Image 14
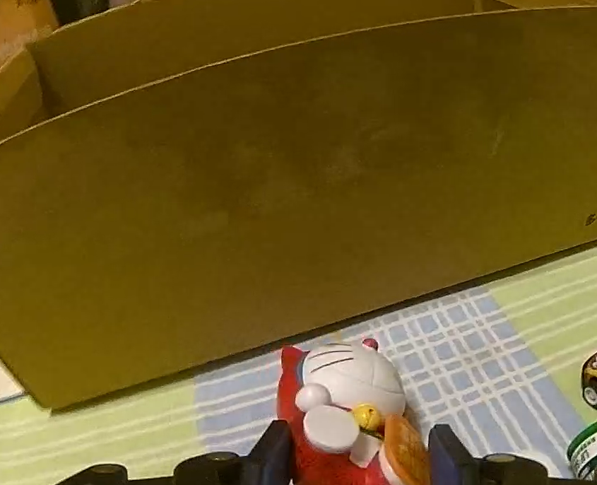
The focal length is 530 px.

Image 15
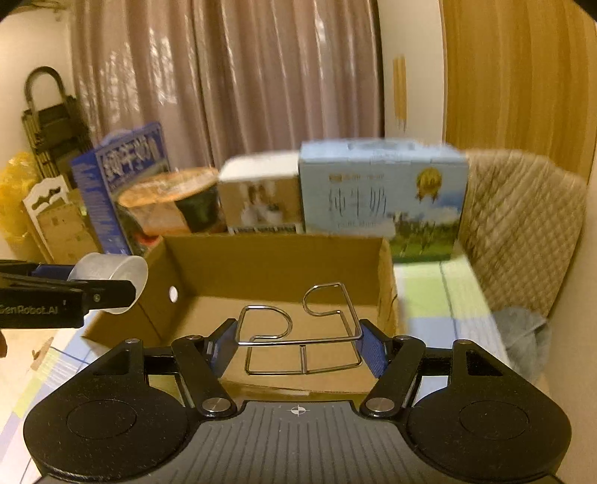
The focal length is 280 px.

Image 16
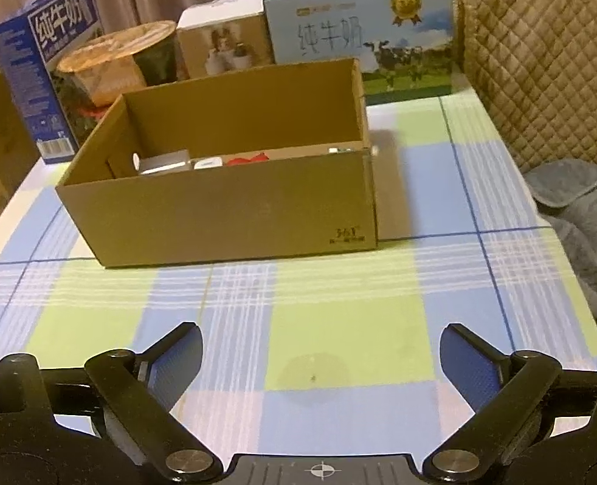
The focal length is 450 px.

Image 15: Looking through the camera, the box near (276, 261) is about thirty-eight centimetres away.
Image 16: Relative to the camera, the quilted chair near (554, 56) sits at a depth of sixty-eight centimetres.
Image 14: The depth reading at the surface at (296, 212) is nineteen centimetres.
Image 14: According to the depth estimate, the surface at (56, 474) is twenty centimetres from the camera.
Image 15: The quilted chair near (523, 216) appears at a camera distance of forty-six centimetres.
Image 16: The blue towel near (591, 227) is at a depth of seventy-one centimetres.
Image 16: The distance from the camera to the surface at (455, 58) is seventy centimetres.
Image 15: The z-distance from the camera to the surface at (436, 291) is forty-two centimetres.
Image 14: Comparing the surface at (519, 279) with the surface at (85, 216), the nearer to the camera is the surface at (85, 216).
